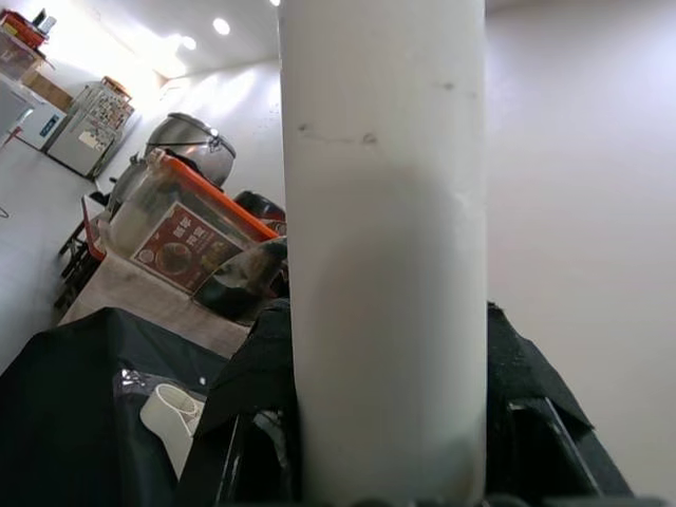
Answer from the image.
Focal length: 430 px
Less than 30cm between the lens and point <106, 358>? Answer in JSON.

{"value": false}

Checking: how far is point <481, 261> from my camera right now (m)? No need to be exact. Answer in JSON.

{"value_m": 0.06}

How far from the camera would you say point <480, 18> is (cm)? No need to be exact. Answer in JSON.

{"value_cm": 6}

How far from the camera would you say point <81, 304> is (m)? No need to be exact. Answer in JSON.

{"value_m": 0.95}

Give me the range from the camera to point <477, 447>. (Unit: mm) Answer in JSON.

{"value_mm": 63}

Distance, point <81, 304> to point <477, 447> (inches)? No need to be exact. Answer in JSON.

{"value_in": 42}

